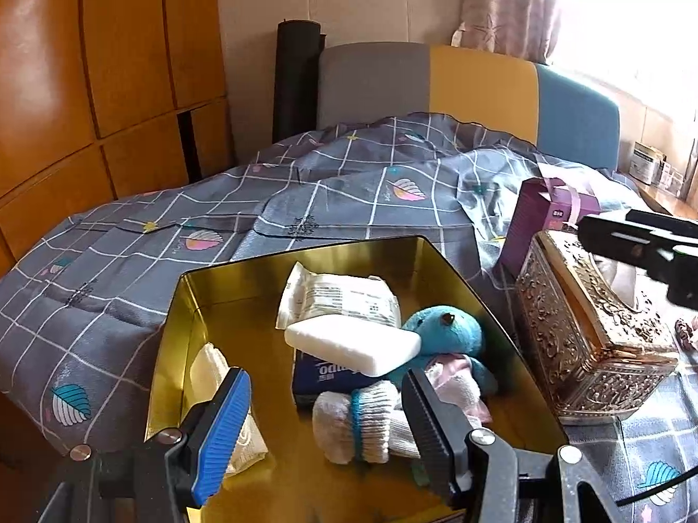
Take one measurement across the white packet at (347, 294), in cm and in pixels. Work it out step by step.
True size ≈ 11.2 cm
Edge pixels: (282, 296), (393, 294)
Size in pixels = √((393 - 282)² + (296 - 294)²) = 111 px
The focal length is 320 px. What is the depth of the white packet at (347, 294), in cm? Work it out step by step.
Distance from the camera = focal length · true size / size in pixels = 320 · 11.2 / 111 = 32.3 cm
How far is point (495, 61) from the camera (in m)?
0.757
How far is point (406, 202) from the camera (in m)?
0.542
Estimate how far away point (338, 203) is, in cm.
52.8
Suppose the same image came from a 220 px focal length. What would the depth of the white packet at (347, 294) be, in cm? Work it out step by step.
Distance from the camera = focal length · true size / size in pixels = 220 · 11.2 / 111 = 22.2 cm
